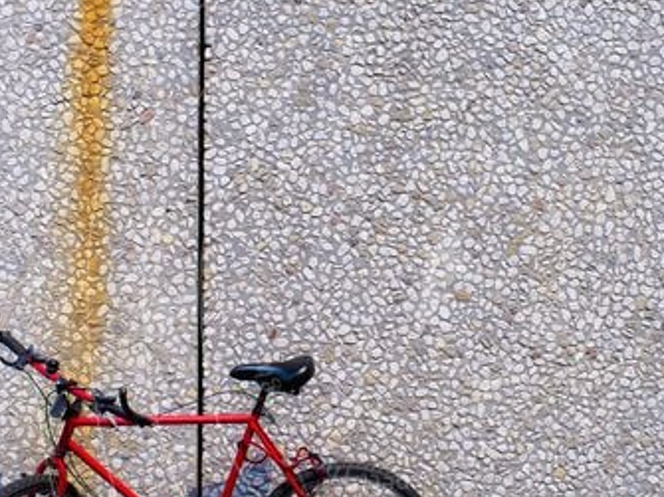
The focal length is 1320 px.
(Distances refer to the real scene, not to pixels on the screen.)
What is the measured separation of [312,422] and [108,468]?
2.54 ft

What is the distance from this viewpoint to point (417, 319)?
4.95 metres

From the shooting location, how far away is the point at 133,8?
5018 mm

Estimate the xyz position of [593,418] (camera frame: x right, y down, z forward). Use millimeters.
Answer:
(994, 647, 4928)

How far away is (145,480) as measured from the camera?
16.5 ft

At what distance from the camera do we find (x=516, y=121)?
4.94 m

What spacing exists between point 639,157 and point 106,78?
2008mm

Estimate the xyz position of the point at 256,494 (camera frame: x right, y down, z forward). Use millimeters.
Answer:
(-286, 935, 5004)

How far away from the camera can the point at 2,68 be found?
504cm

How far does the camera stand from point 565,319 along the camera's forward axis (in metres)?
4.93

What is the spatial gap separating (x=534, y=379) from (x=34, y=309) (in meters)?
1.89

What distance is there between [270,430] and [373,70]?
4.61 ft

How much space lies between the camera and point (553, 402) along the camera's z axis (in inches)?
194

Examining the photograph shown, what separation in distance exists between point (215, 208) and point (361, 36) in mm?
842

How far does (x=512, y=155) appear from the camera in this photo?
4.94 m

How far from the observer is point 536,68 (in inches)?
194

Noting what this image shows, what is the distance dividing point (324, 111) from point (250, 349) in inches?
36.6

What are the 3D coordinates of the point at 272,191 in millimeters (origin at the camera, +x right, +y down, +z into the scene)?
(-219, -212, 4976)
